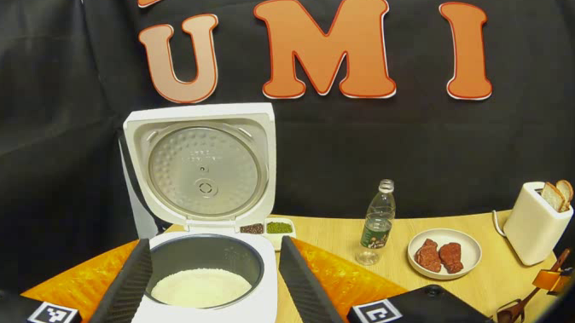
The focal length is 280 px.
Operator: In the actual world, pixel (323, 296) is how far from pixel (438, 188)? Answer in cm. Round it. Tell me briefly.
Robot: The estimated distance from pixel (438, 188) to pixel (323, 296) is 74cm.
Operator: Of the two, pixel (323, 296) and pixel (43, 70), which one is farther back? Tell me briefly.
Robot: Comparing how far pixel (323, 296) and pixel (43, 70) are from the camera, the farther is pixel (43, 70).
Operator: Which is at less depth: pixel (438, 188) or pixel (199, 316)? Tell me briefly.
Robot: Of pixel (438, 188) and pixel (199, 316), nearest the camera position is pixel (199, 316).
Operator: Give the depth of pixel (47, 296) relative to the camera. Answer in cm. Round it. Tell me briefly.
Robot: The depth of pixel (47, 296) is 6cm.
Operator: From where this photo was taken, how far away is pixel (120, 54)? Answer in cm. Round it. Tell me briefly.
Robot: In this image, the depth of pixel (120, 54) is roughly 81cm.
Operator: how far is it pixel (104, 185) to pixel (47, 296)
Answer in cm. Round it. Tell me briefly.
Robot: Pixel (47, 296) lies at a distance from pixel (104, 185) of about 100cm.
